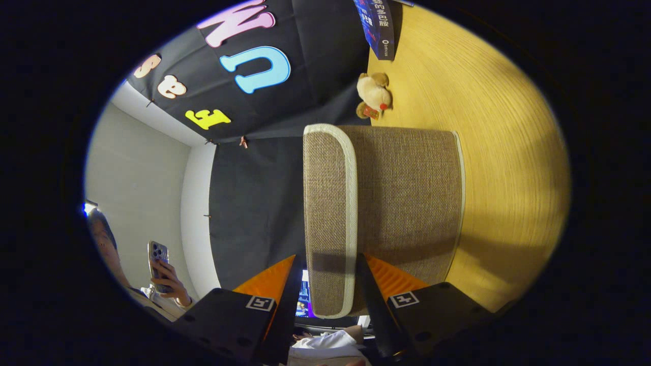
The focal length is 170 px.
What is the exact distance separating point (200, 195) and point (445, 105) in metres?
2.414

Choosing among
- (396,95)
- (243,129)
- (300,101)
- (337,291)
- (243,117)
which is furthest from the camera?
(243,129)

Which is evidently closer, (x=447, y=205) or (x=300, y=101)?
(x=447, y=205)

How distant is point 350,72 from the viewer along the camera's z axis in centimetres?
59.1

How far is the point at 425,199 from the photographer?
14.3 cm

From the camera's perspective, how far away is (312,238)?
0.134m

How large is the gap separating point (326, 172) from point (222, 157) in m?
1.672

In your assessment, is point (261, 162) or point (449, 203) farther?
point (261, 162)

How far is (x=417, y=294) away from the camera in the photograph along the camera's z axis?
6.5 centimetres

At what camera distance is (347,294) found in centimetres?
13.2

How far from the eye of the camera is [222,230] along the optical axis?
1192mm

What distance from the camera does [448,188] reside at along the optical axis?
0.143 meters

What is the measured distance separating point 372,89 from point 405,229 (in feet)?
1.348

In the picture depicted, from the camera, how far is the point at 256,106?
869 mm

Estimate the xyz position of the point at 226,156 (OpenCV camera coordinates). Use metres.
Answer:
(-0.991, -0.360, 1.358)

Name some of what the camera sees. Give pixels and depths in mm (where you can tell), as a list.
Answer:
- phone [157, 262]
- dark blue carton [379, 25]
- wooden table [513, 152]
- storage box [407, 198]: 143 mm
- white sleeve [325, 345]
- small tan plush toy [374, 95]: 352 mm

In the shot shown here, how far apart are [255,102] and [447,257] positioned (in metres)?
1.149

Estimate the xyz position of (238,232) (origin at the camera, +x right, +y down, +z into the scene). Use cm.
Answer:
(-72.6, 39.4, 115.3)
